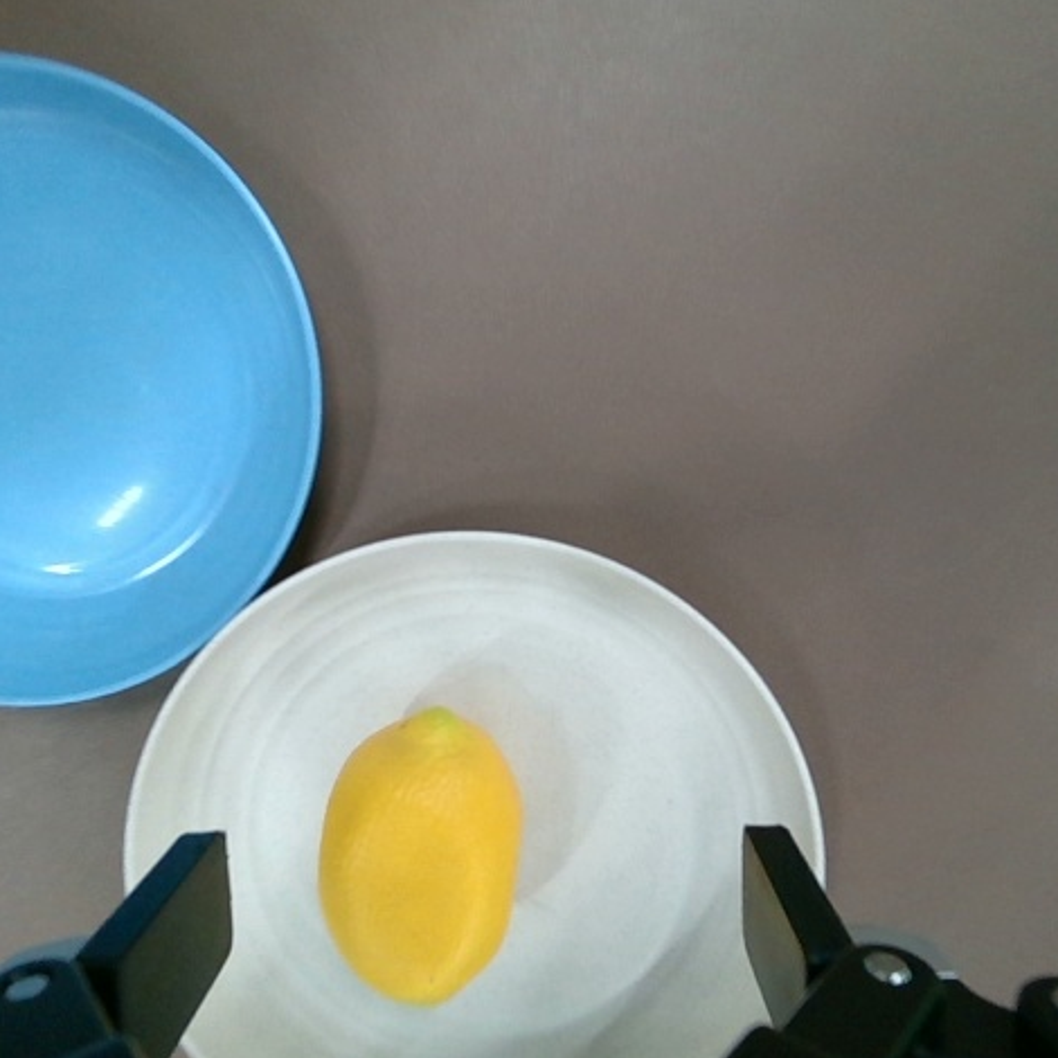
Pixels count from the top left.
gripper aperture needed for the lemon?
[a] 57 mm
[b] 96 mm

a

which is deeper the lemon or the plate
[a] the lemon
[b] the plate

b

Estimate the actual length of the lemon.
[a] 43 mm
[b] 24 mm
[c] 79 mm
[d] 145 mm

c

